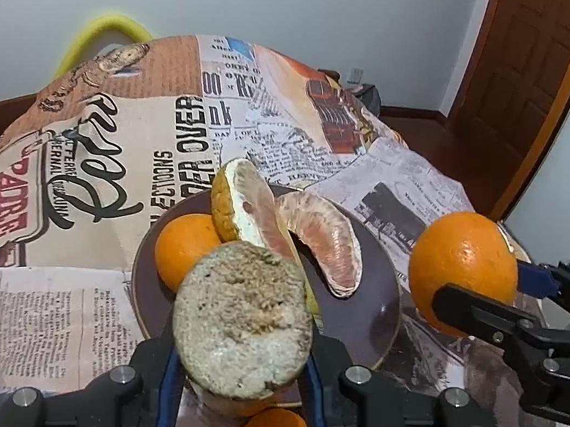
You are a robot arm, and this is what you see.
Can you estimate how wide the peeled segment near (312, 218) actually is? Answer in a sentence. -> To grasp the peeled segment near (312, 218), the gripper must open about 3.9 cm.
Which sits in front relative to the camera, the dark round plate or the peeled segment near (312, 218)? Answer in a sentence. -> Comparing the dark round plate and the peeled segment near (312, 218), the smaller distance from the camera belongs to the dark round plate.
